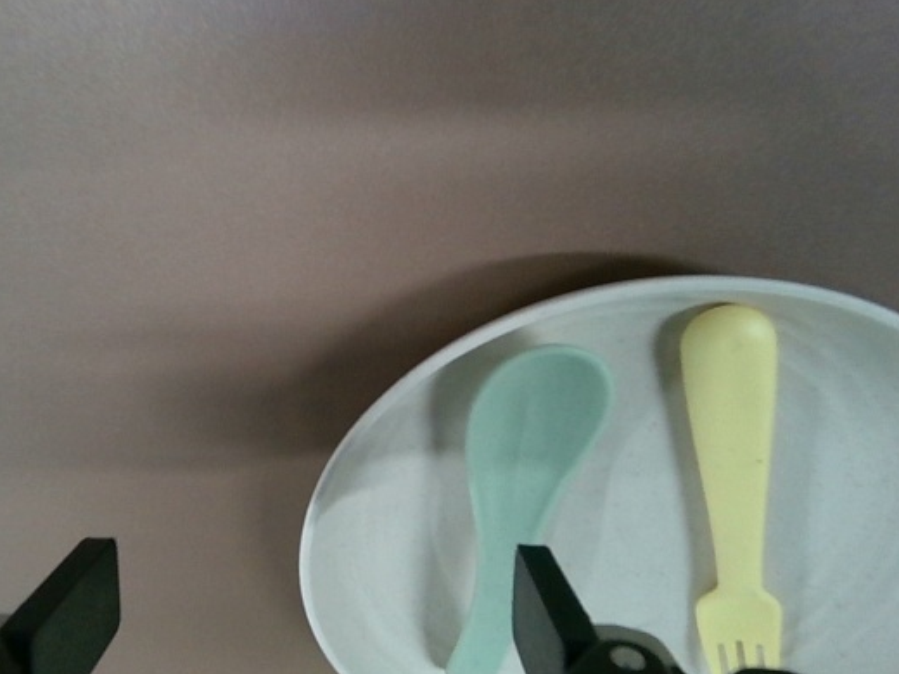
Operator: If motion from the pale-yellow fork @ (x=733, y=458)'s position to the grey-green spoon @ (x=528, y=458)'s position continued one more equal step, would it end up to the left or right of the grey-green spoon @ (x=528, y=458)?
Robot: left
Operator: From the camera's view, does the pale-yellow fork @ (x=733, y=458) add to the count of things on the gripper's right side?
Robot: yes
